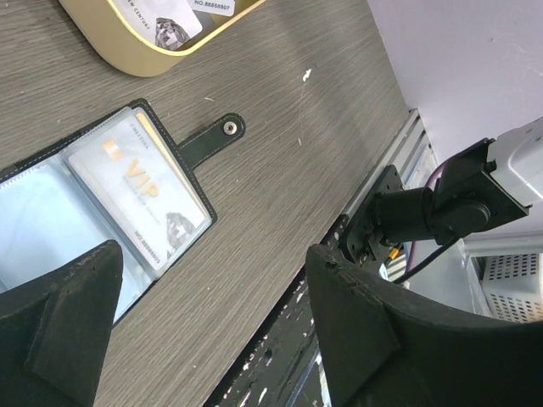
Would the beige tray located at (125, 50) sit on the right once the photo is rotated through 180 degrees? yes
If this photo were flipped horizontally, would the thin white credit card located at (125, 165) appear on the right or left side of the gripper? right
Which of right or left would make the claim 'the thin white credit card located at (125, 165) isn't on the gripper's ___' a lie, judging by the camera view? left
